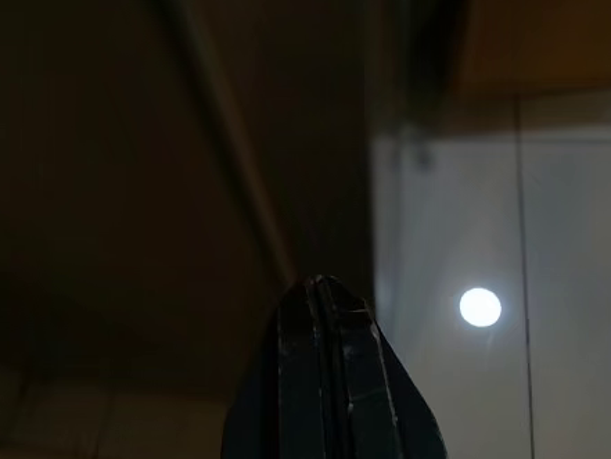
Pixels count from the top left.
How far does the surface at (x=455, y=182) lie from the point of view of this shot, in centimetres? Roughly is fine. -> 94 cm.
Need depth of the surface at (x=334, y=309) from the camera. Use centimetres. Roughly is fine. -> 9 cm.
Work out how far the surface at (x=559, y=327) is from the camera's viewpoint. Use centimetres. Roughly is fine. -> 82 cm.
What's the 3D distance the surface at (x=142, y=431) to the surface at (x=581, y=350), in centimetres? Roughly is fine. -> 66 cm.
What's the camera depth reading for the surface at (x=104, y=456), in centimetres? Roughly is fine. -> 82 cm.
